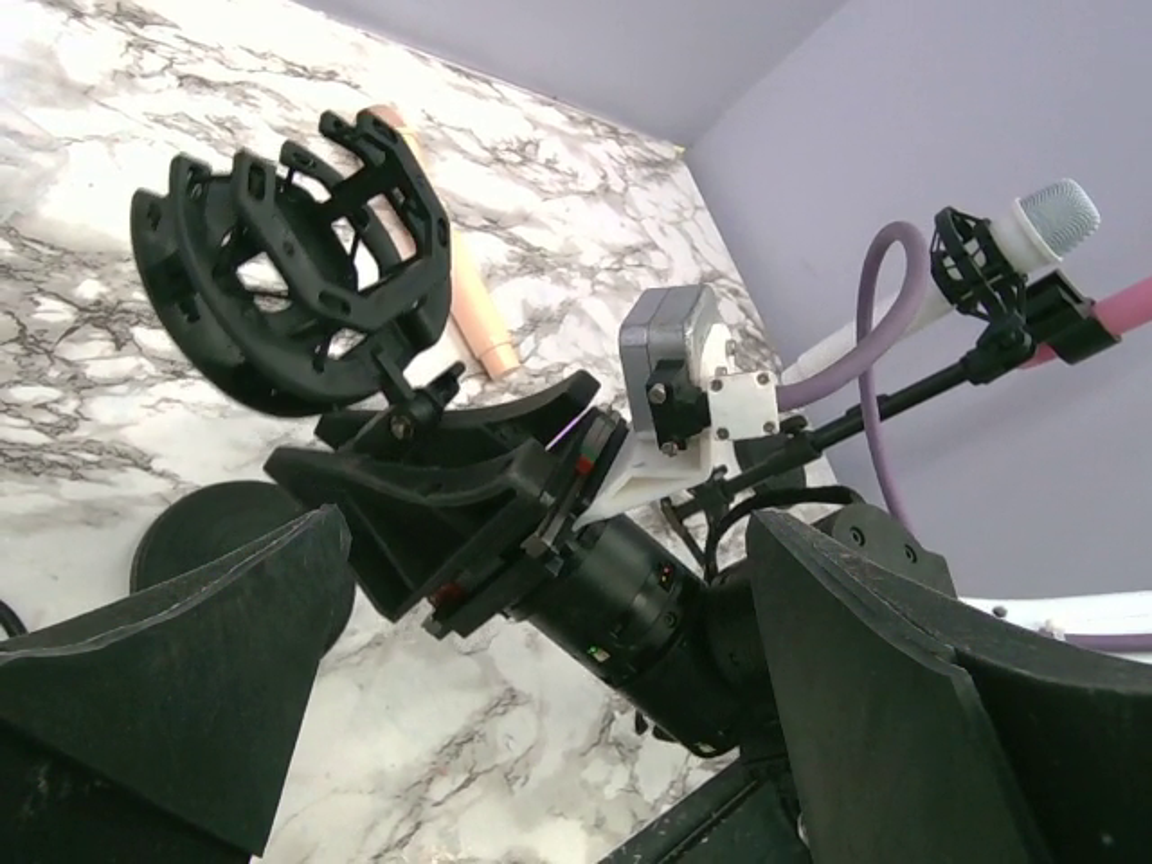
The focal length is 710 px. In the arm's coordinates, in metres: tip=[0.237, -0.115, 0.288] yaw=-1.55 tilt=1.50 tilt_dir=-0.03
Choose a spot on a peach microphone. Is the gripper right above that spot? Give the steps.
Peach microphone: pixel (477, 319)
Where the gripper would land: (194, 743)
Offset right in the picture ≈ 0.106 m
Offset up in the picture ≈ 0.314 m
Picture right, in the arm's axes = (cos(yaw), sin(yaw)) = (cos(-1.55), sin(-1.55)) = (0.021, -1.000)
Picture up, in the arm's axes = (-sin(yaw), cos(yaw)) = (1.000, 0.021)
Move = offset right · picture right + offset up · picture up = 0.106 · (0.021, -1.000) + 0.314 · (1.000, 0.021) = (0.316, -0.099) m
Target = tip + move = (0.237, -0.115) + (0.316, -0.099) = (0.553, -0.214) m
Length of the move = √(0.316² + (-0.099)²) = 0.331 m
Lined up (within 0.02 m)? 0.331 ≥ 0.02, so no
